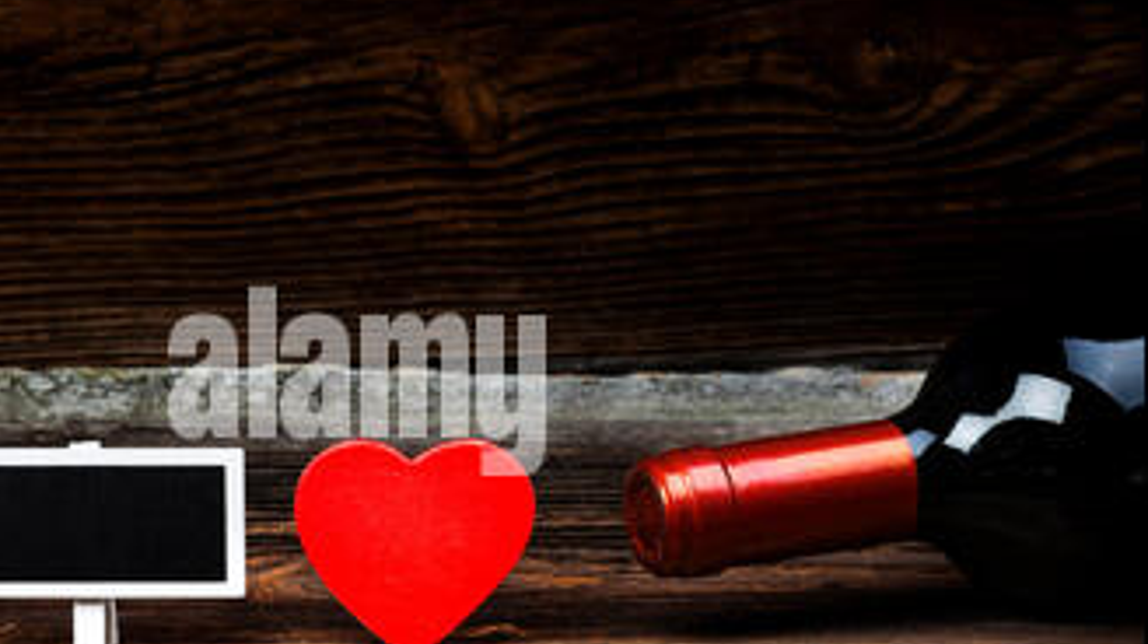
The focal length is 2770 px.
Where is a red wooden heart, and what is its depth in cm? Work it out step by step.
Pixel: (414, 533)
Opposite edges: (302, 540), (533, 523)
Span in the image = sqrt((533 - 302)^2 + (540 - 523)^2) = 232 px
True span ≈ 5.4 cm
Distance = focal length * true span / span in the image = 2770 * 5.4 / 232 = 64.5 cm
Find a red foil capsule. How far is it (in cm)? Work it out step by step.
Pixel: (771, 498)
Opposite edges: (628, 519), (915, 474)
Span in the image = sqrt((915 - 628)^2 + (519 - 474)^2) = 291 px
True span ≈ 6.6 cm
Distance = focal length * true span / span in the image = 2770 * 6.6 / 291 = 62.8 cm
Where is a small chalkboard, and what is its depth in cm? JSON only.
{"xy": [92, 526], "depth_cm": 64.1}
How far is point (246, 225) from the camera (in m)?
0.760
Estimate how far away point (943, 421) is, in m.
0.648
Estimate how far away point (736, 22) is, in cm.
74.7
